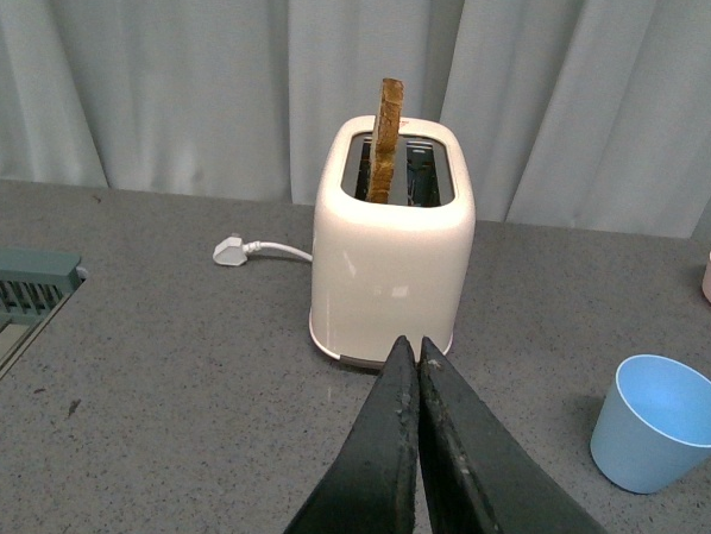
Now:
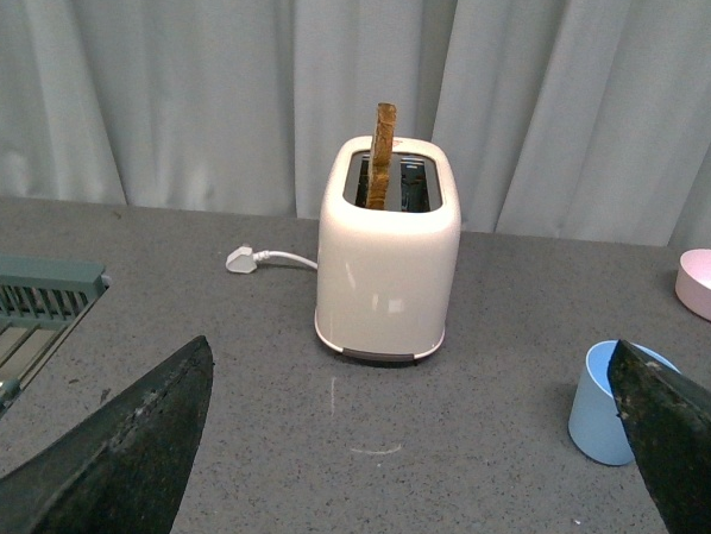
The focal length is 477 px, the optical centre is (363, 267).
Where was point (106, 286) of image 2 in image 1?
[82, 278]
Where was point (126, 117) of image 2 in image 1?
[104, 91]
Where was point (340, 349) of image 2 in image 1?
[337, 355]
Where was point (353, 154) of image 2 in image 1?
[354, 136]
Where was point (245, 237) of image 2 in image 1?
[235, 224]
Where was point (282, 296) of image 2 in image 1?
[274, 293]
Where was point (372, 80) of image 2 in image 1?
[375, 52]
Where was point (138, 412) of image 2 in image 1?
on the gripper
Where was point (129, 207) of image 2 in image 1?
[110, 190]
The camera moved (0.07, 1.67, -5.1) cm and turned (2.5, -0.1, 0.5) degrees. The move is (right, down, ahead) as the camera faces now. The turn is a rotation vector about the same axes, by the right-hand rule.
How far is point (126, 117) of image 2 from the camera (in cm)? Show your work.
Match in image 1: (104, 91)
Lens distortion: small
Without the rotation = (104, 91) rotated by (-2.5, 0.1, -0.5) degrees = (107, 117)
Disparity in x = 107 − 126 = -19 px
Pixels from centre = 107 − 363 = -256 px
Depth = (focal length × move right − pixels from centre × move ahead) ÷ disparity = (477 × 0.07 − (-256) × (-5.1)) ÷ (-19) = (33.39 − 1305.6) ÷ (-19) = -1272.21 ÷ (-19) = 67.0 cm
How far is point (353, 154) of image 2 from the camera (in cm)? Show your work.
Match in image 1: (354, 136)
Lens distortion: small
Without the rotation = (354, 136) rotated by (-2.5, 0.1, -0.5) degrees = (354, 158)
Disparity in y = 158 − 154 = 4 px, too small to triangulate
Depth by eye ≈ 50.6 cm
